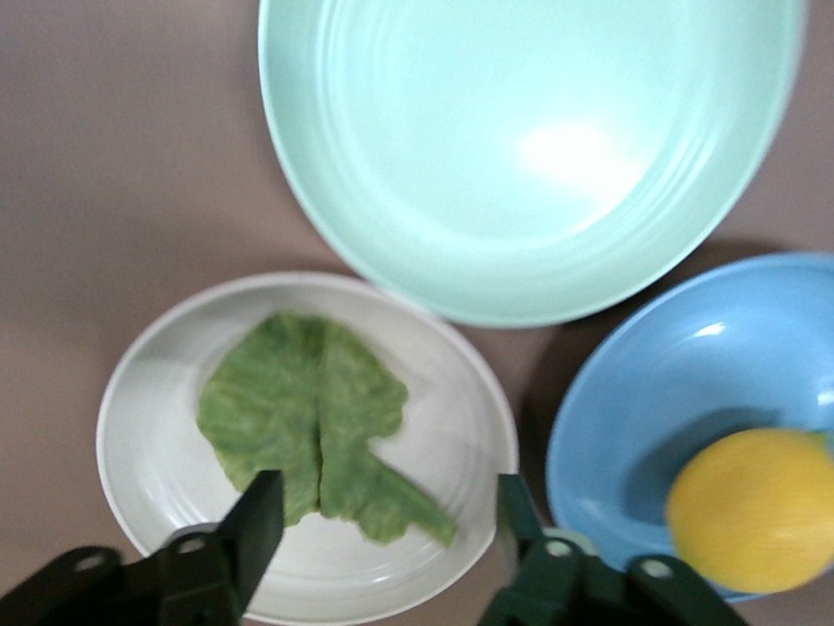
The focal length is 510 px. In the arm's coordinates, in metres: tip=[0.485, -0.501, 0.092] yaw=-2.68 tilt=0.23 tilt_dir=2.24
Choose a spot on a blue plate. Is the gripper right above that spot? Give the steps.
Blue plate: at (727, 355)
Where the gripper would land: (390, 401)
Error right in the picture ≈ 0.165 m
Error up in the picture ≈ 0.014 m
Picture right, in the arm's axes = (cos(yaw), sin(yaw)) = (cos(-2.68), sin(-2.68)) = (-0.895, -0.445)
Picture up, in the arm's axes = (-sin(yaw), cos(yaw)) = (0.445, -0.895)
Move = error right × picture right + error up × picture up = 0.165 × (-0.895, -0.445) + 0.014 × (0.445, -0.895) = (-0.141, -0.086) m
Target = tip + move = (0.485, -0.501) + (-0.141, -0.086) = (0.344, -0.587) m
Distance to move = √((-0.141)² + (-0.086)²) = 0.165 m
Lined up (within 0.02 m)? 0.165 ≥ 0.02, so no
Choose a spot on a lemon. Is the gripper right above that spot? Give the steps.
Lemon: at (751, 502)
Where the gripper would land: (390, 401)
Error right in the picture ≈ 0.153 m
Error up in the picture ≈ -0.034 m
Picture right, in the arm's axes = (cos(yaw), sin(yaw)) = (cos(-2.68), sin(-2.68)) = (-0.895, -0.445)
Picture up, in the arm's axes = (-sin(yaw), cos(yaw)) = (0.445, -0.895)
Move = error right × picture right + error up × picture up = 0.153 × (-0.895, -0.445) + (-0.034) × (0.445, -0.895) = (-0.152, -0.038) m
Target = tip + move = (0.485, -0.501) + (-0.152, -0.038) = (0.333, -0.539) m
Distance to move = √((-0.152)² + (-0.038)²) = 0.157 m
Lined up (within 0.02 m)? 0.157 ≥ 0.02, so no
